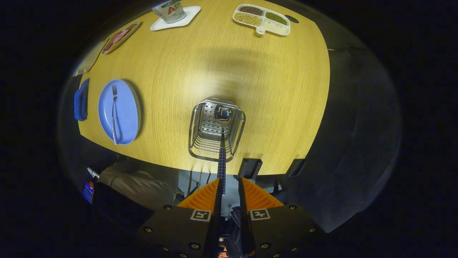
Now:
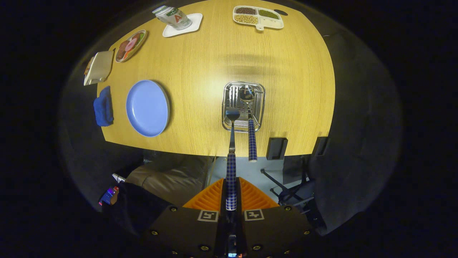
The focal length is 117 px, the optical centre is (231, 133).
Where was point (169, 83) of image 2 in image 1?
[140, 85]
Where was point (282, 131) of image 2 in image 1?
[257, 152]
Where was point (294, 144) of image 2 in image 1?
[269, 165]
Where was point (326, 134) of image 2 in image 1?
[303, 157]
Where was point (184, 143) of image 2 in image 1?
[152, 153]
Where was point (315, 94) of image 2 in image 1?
[303, 115]
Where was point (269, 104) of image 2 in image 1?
[248, 123]
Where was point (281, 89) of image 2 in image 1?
[265, 107]
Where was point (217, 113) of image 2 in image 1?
[187, 127]
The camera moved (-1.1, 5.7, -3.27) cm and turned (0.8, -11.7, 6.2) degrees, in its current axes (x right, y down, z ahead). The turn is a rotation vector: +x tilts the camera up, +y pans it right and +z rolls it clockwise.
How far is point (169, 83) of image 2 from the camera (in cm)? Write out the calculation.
Match in image 1: (140, 85)
Lens distortion: too large to triangulate
Depth by eye ≈ 28.2 cm
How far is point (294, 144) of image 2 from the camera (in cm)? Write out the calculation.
Match in image 1: (269, 165)
Lens distortion: too large to triangulate
Depth by eye ≈ 33.5 cm
